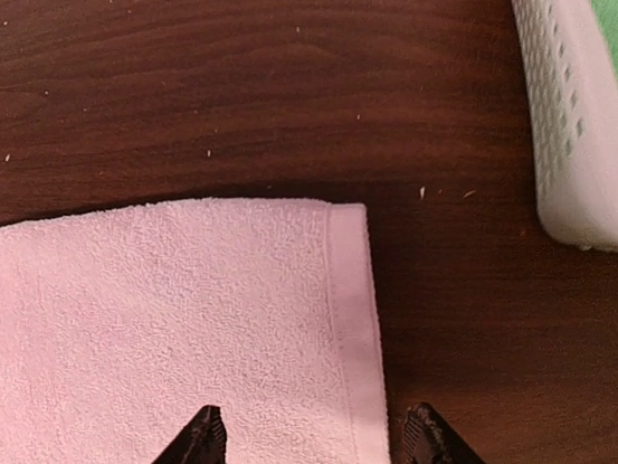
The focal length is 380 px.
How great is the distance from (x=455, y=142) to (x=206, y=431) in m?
0.164

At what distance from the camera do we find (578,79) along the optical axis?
0.067 m

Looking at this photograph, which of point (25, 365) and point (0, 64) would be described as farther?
point (0, 64)

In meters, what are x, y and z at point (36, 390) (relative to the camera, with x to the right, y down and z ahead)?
(-0.152, 0.090, 0.162)

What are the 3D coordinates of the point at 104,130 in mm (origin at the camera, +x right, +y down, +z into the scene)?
(-122, -60, 198)

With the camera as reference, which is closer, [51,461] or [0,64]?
[51,461]

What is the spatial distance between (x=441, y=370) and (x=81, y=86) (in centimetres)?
26.9

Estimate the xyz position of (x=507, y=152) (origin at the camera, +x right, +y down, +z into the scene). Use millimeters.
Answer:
(101, -40, 172)

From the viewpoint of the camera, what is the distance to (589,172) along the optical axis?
0.089 metres

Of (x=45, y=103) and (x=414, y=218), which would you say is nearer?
(x=414, y=218)

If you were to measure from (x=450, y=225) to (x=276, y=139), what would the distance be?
94 mm

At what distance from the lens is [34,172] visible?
19.7cm

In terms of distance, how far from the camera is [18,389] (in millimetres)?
163

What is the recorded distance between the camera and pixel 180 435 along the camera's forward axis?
0.074 m

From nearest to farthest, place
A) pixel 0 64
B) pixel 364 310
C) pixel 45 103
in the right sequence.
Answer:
pixel 364 310 < pixel 45 103 < pixel 0 64

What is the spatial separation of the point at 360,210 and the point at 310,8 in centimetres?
14.3

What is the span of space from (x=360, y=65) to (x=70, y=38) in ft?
0.726

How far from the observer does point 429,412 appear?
0.083 metres

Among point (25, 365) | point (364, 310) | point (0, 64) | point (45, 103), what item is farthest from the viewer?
point (0, 64)

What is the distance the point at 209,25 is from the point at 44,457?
27.9 centimetres

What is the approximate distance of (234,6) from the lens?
211 mm

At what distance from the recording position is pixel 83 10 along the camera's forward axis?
0.232 meters

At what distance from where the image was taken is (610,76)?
0.213 feet
